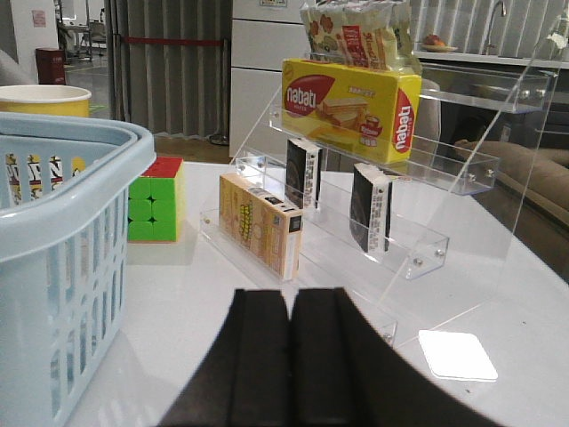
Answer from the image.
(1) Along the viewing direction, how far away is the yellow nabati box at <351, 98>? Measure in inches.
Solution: 19in
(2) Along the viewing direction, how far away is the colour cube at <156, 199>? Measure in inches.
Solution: 22in
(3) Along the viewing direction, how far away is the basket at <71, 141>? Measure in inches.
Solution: 15in
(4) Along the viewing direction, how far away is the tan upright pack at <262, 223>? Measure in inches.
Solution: 20in
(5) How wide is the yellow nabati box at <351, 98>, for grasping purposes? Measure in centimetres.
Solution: 9cm
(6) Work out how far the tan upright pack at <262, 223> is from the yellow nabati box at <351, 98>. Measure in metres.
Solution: 0.17m
